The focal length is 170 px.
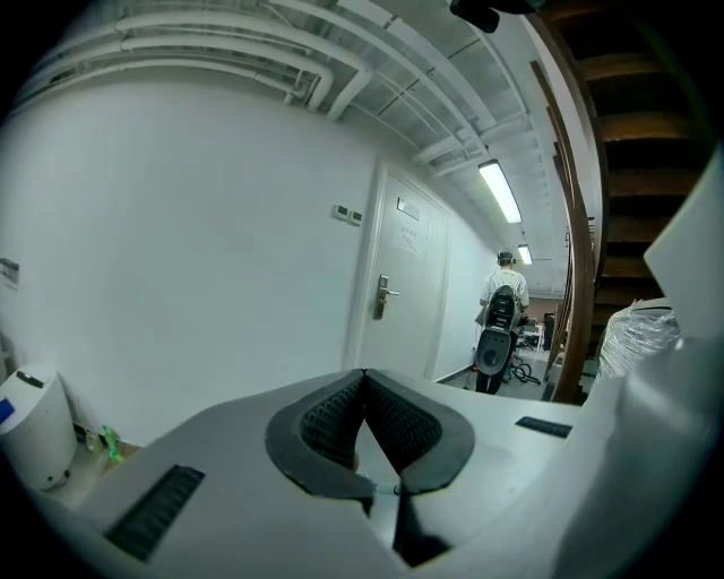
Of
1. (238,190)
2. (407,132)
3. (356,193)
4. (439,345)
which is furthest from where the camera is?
(439,345)

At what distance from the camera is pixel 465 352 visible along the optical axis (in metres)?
2.48

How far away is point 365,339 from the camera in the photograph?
136.2 cm

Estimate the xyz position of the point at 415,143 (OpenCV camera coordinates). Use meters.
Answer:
(0.561, -1.538, 1.430)

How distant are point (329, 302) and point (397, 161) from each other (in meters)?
1.54

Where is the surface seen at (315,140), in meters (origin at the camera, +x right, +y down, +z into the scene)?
(-0.353, -1.110, 1.016)

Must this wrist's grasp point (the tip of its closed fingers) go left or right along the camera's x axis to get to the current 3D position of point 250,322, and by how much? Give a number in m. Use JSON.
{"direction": "left", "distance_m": 0.657}

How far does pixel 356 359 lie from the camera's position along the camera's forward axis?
129.4 cm

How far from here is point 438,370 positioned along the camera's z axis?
202.1cm

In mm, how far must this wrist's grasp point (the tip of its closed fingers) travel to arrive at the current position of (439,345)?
2172

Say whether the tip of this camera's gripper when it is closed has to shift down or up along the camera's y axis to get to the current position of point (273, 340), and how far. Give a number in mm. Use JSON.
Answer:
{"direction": "down", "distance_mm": 267}

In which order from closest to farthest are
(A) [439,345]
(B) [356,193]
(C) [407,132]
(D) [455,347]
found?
(B) [356,193], (C) [407,132], (A) [439,345], (D) [455,347]

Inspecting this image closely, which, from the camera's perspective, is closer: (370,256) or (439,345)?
(370,256)

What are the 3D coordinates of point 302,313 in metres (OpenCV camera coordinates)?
(-0.384, 0.160, 1.058)

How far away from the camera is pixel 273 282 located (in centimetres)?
95.0

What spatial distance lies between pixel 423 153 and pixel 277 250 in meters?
1.72

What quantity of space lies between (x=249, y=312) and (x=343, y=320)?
62.8 cm

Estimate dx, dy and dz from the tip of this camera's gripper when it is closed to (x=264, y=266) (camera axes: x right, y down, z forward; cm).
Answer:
(-58.3, -18.6, 80.7)

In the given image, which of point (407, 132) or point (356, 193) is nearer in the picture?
point (356, 193)

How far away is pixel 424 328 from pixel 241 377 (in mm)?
1706

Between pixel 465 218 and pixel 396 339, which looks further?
pixel 465 218

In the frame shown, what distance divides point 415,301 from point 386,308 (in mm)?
392

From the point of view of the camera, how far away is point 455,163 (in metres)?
1.48

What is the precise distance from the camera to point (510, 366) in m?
2.20

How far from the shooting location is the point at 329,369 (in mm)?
1180

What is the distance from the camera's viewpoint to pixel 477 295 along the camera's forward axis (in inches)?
102.86

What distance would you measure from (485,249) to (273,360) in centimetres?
367.2
